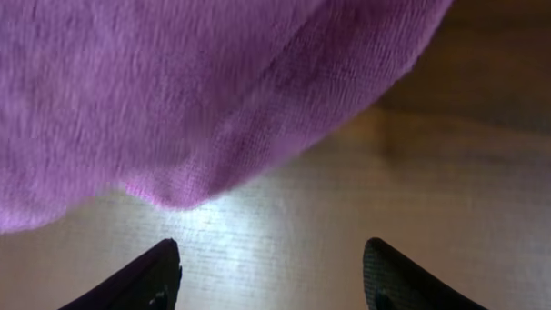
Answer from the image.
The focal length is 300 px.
[INFO] depth reading for the spot at [543, 201]: 0.122 m
[INFO] the spot at [125, 255] rearward offset from the spot at [510, 165]: 0.033 m
[INFO] 3D distance between the spot at [510, 165] and the spot at [543, 201]: 0.022 m
[INFO] the spot at [484, 107] or the spot at [393, 255] nearer camera: The spot at [393, 255]
[INFO] depth reading for the spot at [321, 298]: 0.148 m
[INFO] depth of the spot at [338, 278]: 0.143 m
